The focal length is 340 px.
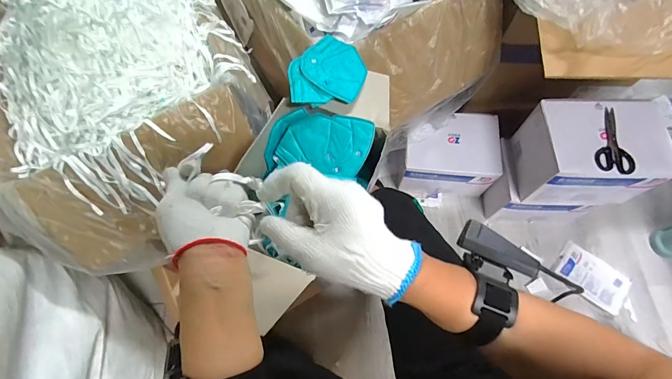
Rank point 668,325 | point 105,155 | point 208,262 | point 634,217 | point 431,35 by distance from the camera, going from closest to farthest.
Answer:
point 208,262 → point 105,155 → point 431,35 → point 668,325 → point 634,217

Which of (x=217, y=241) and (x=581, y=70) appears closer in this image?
(x=217, y=241)

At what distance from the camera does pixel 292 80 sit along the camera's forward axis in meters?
0.583

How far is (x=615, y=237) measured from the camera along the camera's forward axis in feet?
3.498

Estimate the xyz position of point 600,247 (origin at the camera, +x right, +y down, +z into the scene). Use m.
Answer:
(0.813, 0.179, 1.049)

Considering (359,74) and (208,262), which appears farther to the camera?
(359,74)

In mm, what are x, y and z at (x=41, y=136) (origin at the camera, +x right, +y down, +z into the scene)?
(-494, -88, 571)

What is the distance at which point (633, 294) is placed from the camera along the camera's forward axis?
3.297 ft

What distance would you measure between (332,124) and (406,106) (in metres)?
0.231

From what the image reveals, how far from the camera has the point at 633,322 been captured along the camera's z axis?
3.184 feet

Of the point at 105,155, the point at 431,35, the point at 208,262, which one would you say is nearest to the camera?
the point at 208,262

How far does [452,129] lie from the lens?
0.984 meters

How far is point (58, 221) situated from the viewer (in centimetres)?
57.7

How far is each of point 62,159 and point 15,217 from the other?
125 mm

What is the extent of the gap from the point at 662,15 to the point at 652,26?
0.119 ft

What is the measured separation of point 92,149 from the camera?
0.566m

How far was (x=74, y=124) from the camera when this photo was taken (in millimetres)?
553

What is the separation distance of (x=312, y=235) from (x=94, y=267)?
547mm

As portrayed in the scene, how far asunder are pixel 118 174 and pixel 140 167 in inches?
1.37

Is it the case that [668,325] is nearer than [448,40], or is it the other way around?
[448,40]

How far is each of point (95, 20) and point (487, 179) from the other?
963 mm

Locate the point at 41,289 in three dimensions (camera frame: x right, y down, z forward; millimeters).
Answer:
(-551, 186, 637)

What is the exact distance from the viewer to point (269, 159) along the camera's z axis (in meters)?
0.639
